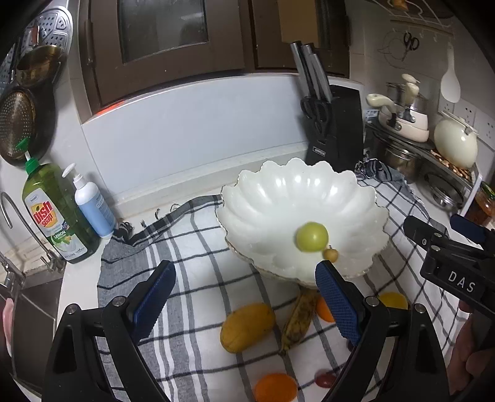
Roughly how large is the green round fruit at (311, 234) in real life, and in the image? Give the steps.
Physical size ≈ 4.8 cm
Edges: (311, 221), (311, 252)
Apparent size = 252 - 221 = 31 px
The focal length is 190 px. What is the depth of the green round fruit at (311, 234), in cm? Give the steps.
Distance from the camera = focal length * physical size / apparent size = 190 * 4.8 / 31 = 29.4 cm
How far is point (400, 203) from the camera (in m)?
0.353
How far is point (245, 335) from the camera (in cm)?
18.2
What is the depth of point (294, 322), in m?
0.193
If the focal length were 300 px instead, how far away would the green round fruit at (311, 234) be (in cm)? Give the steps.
Distance from the camera = focal length * physical size / apparent size = 300 * 4.8 / 31 = 46.5 cm
